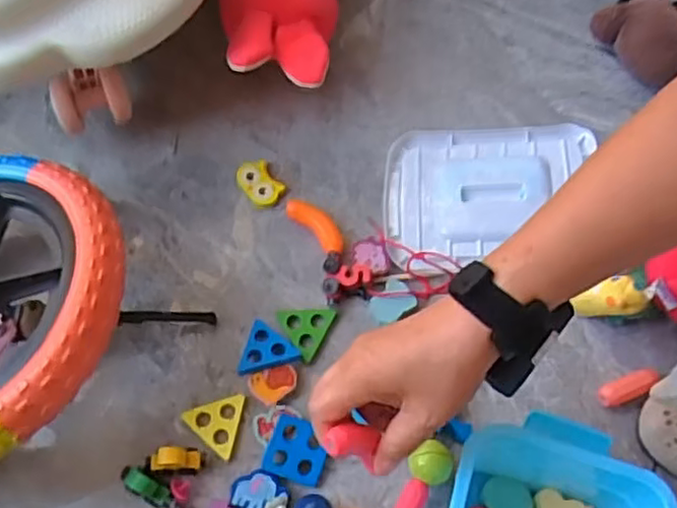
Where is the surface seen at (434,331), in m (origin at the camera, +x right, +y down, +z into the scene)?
(0.055, 0.044, 0.386)

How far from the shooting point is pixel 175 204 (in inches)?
25.35

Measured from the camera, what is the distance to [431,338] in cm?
38.5

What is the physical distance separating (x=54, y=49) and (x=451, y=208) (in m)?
0.355

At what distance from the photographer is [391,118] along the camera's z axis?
69.5cm

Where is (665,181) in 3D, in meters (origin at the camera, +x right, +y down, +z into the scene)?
(0.170, -0.038, 0.354)

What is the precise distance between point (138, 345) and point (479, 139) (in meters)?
0.369

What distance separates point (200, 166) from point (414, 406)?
36.1cm

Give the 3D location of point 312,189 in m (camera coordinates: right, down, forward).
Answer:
(-0.025, -0.061, 0.647)

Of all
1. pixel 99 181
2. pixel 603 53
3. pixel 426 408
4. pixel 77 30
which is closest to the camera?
pixel 426 408

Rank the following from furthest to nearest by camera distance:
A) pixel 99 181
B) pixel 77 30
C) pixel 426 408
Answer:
pixel 99 181 → pixel 77 30 → pixel 426 408

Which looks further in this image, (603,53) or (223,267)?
(603,53)

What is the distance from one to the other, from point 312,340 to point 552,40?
0.425 meters

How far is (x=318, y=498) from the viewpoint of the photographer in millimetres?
510

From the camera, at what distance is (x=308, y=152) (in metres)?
0.659

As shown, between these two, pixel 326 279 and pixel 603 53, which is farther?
pixel 603 53

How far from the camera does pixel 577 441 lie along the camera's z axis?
484mm

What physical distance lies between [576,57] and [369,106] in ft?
0.769

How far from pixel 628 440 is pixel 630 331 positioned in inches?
3.80

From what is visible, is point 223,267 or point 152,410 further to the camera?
point 223,267

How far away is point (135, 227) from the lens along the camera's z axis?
24.71 inches

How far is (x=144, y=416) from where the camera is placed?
0.556 meters

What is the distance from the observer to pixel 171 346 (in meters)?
0.583
